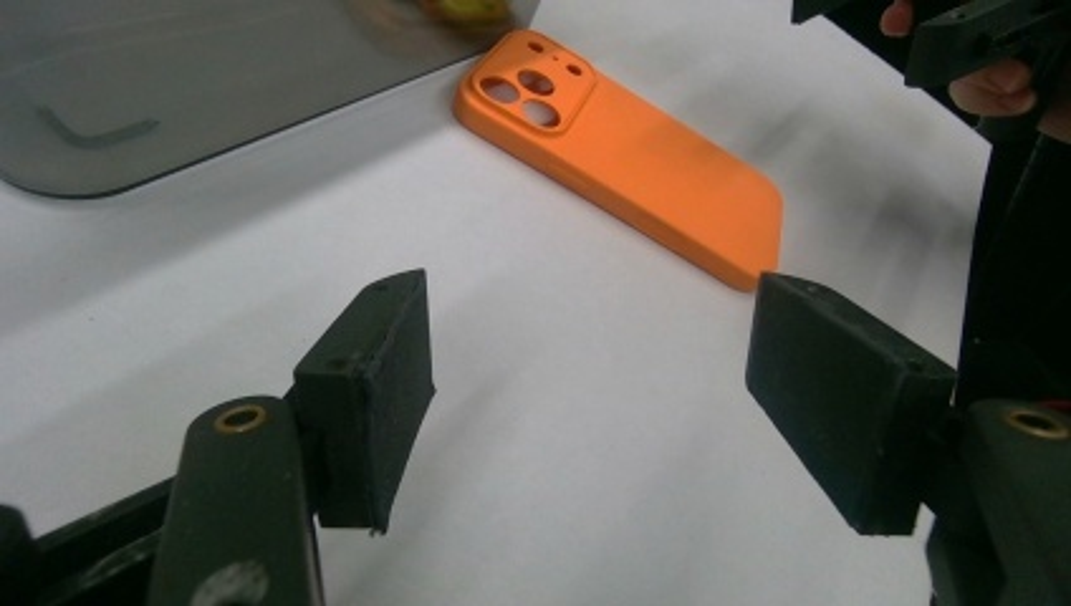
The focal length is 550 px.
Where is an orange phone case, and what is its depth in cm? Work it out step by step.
Position in the image: (536, 102)
Opposite edges: (478, 64), (779, 245)
Size in pixels = sqrt((779 - 478)^2 + (245 - 64)^2) = 351 px
Actual size: about 15.1 cm
Distance = focal length * actual size / size in pixels = 550 * 15.1 / 351 = 23.7 cm
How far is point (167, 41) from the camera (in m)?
0.186
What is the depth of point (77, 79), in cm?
16.5
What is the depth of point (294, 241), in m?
0.165
